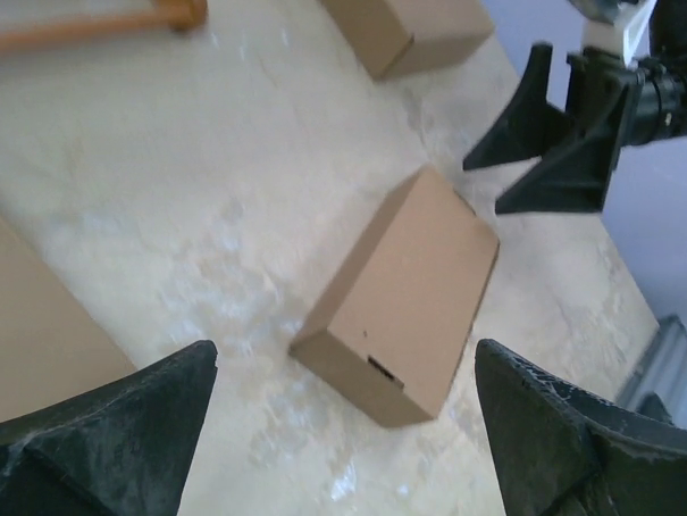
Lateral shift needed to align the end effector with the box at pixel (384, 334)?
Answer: Right 0.018 m
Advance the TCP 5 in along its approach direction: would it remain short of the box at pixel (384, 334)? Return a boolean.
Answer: False
